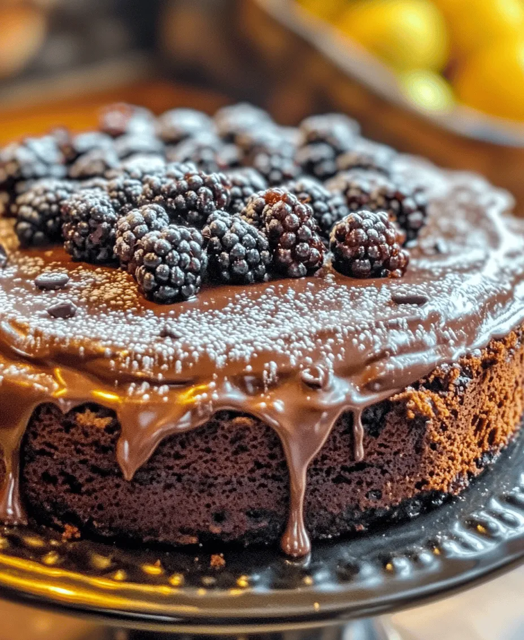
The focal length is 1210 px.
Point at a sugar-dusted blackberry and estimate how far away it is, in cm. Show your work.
Position in the image: (383, 197)
Opposite edges: (335, 176), (426, 217)
Apparent size = √((426 - 335)² + (217 - 176)²) = 100 px
Actual size ≈ 2.7 cm
Distance from the camera = focal length × actual size / apparent size = 1210 × 2.7 / 100 = 32.7 cm
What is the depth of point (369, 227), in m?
0.301
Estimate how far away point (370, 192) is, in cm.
32.8
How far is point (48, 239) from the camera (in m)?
0.319
